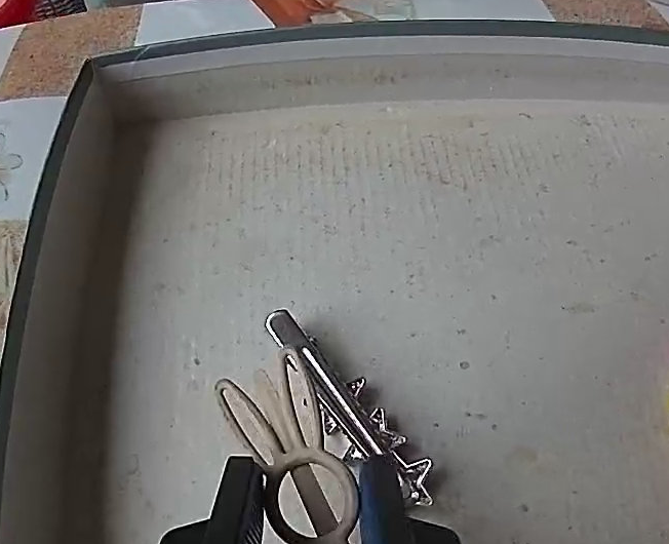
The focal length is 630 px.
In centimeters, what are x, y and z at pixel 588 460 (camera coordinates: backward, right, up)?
(-15.6, 6.9, -5.0)

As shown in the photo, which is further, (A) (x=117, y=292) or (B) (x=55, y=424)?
(A) (x=117, y=292)

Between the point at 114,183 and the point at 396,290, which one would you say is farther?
the point at 114,183

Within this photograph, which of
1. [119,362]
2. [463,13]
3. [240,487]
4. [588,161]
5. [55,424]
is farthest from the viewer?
[463,13]

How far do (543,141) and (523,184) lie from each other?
0.078ft

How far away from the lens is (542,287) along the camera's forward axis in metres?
0.185

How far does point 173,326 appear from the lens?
18.3 centimetres

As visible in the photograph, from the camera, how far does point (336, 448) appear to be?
6.37 inches

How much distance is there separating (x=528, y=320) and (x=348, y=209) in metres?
0.067

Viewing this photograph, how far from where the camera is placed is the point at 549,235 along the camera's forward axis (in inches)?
7.68

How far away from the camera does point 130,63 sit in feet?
0.676

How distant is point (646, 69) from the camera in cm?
21.7

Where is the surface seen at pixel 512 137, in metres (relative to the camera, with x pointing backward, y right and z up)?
(-0.219, 0.064, 0.049)

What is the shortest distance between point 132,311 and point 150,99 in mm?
83

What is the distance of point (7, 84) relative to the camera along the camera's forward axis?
0.248 m

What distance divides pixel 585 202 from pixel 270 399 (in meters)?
0.123

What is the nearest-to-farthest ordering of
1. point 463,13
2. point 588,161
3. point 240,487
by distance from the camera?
point 240,487, point 588,161, point 463,13

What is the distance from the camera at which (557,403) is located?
16.5 cm

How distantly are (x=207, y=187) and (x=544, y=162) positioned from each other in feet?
0.383

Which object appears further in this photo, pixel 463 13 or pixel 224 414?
pixel 463 13

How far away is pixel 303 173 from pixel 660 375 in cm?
13.1

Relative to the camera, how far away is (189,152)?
8.68 inches

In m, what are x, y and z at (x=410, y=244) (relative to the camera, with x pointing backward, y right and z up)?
(-0.195, 0.024, 0.008)
